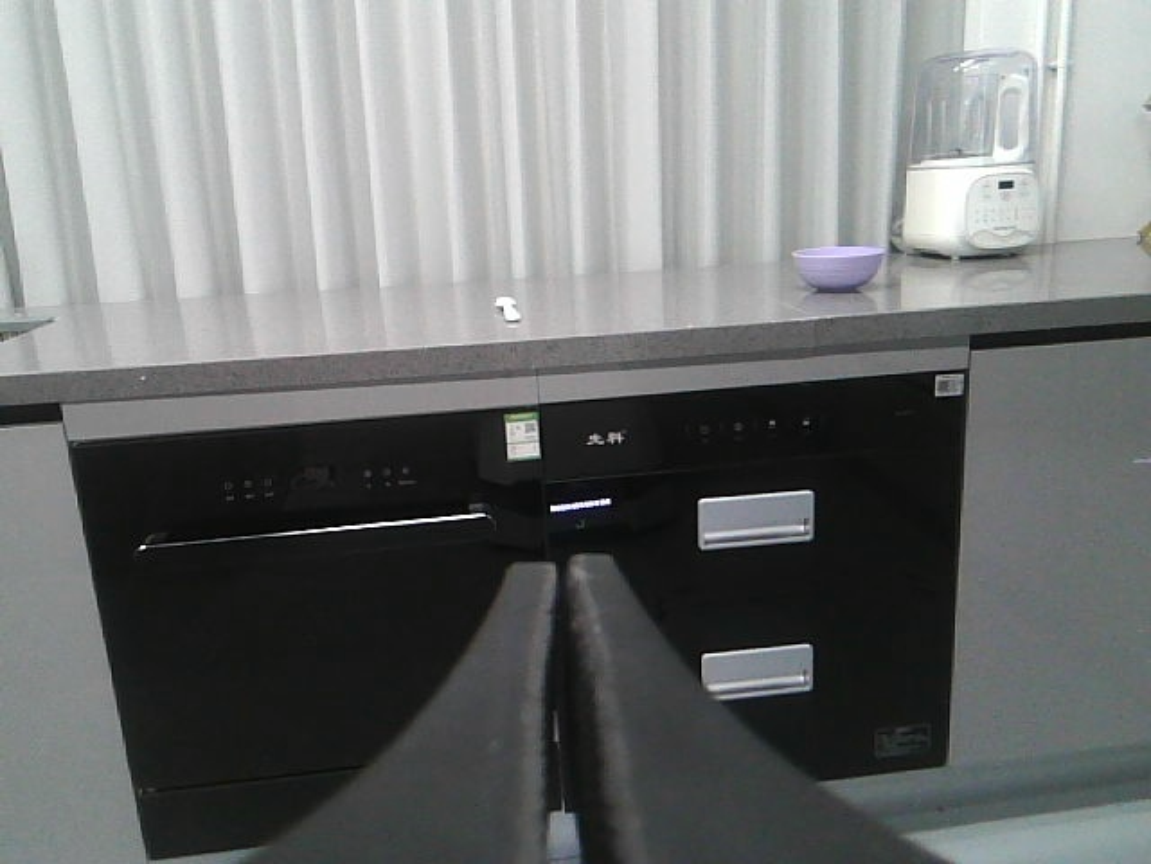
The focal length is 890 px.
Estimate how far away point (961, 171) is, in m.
1.554
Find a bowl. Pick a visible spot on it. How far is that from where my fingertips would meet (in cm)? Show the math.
Where the fingertips would meet: at (558, 616), depth: about 12.0 cm
Bowl: at (838, 267), depth: about 134.2 cm
Ahead = object depth - fingertip depth = 134.2 - 12.0 = 122.2 cm
Right of the fingertips: about 42.4 cm
Down from the fingertips: about -22.0 cm
Total distance = sqrt(ahead^2 + right^2 + down^2) = sqrt(122.2^2 + 42.4^2 + (-22.0)^2) = 131.2 cm
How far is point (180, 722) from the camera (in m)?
1.191
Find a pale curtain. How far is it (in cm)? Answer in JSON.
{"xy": [450, 135], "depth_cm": 164.5}
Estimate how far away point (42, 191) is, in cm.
163.5
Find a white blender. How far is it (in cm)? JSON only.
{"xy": [972, 153], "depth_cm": 157.7}
